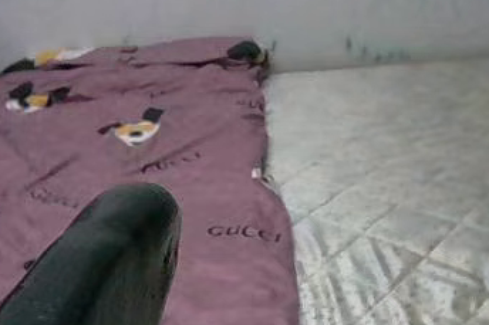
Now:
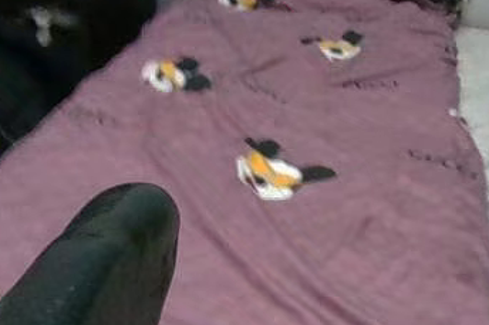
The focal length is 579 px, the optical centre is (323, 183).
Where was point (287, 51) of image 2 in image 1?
[82, 147]
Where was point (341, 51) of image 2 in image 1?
[141, 133]
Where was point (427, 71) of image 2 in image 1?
[230, 133]
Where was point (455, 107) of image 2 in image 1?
[260, 165]
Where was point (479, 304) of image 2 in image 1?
out of view
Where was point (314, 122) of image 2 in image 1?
hidden
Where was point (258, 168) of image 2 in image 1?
hidden
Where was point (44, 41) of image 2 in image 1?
out of view
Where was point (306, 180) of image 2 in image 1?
hidden
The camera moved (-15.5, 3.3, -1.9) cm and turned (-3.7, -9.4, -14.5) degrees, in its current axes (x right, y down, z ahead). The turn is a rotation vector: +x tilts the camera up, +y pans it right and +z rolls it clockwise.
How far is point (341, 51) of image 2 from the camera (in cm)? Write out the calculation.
Match in image 1: (141, 133)
Lens distortion: small
With the camera's turn undone = (141, 133) rotated by (3.7, 9.4, 14.5) degrees = (261, 67)
Disparity in x = 261 - 341 = -80 px
Pixels from centre = 261 - 323 = -62 px
Depth = (focal length * move right - pixels from centre * move ahead) / disparity = (579 * (-15.5) - (-62) * (-1.9)) / (-80) = (-8974.5 - 117.8) / (-80) = -9092.3 / (-80) = 113.7 cm
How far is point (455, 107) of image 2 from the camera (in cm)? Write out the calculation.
Match in image 1: (260, 165)
Lens distortion: small
With the camera's turn undone = (260, 165) rotated by (3.7, 9.4, 14.5) degrees = (365, 125)
Disparity in x = 365 - 455 = -90 px
Pixels from centre = 365 - 323 = 42 px
Depth = (focal length * move right - pixels from centre * move ahead) / disparity = (579 * (-15.5) - 42 * (-1.9)) / (-90) = (-8974.5 - (-79.8)) / (-90) = -8894.7 / (-90) = 98.8 cm
